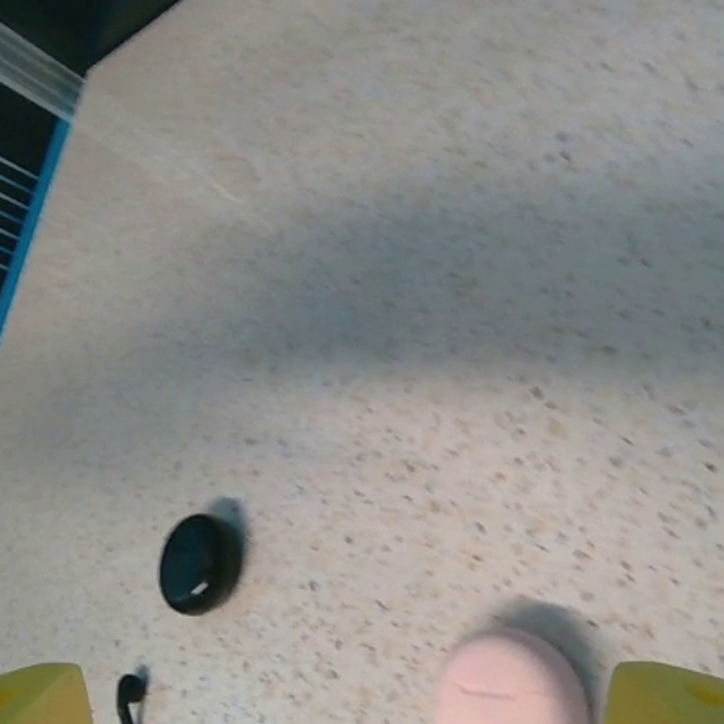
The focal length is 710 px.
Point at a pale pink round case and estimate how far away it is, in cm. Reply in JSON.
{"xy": [514, 721], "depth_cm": 20.0}
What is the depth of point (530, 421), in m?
0.248
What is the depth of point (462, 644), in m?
0.223
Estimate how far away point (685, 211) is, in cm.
23.0
